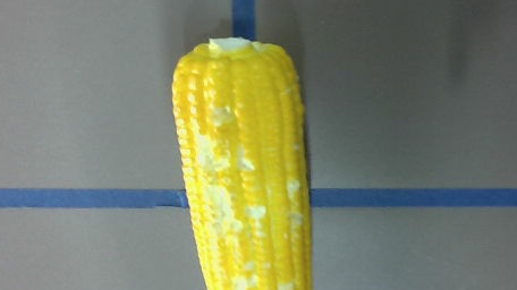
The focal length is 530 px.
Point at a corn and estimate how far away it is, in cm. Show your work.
Pixel: (246, 229)
Opposite edges: (190, 217), (310, 208)
Size in pixels = sqrt((310 - 190)^2 + (217 - 208)^2) = 120 px
Physical size: about 5.2 cm
Distance = focal length * physical size / size in pixels = 530 * 5.2 / 120 = 23.0 cm
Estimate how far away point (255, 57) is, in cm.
21.2
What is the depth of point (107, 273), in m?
0.29
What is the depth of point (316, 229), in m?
0.29
